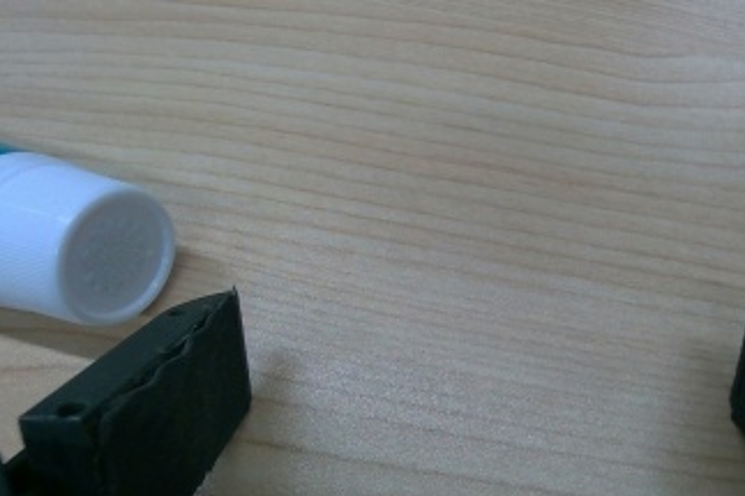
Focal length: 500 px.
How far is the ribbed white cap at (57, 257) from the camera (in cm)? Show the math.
True span ≈ 2.8 cm
Edge pixels: (44, 316), (77, 167)
Span in the image = sqrt((77 - 44)^2 + (316 - 167)^2) = 153 px
Depth = focal length * true span / span in the image = 500 * 2.8 / 153 = 9.2 cm
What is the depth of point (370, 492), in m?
0.09
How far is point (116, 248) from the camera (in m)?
0.09
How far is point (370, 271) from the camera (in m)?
0.11
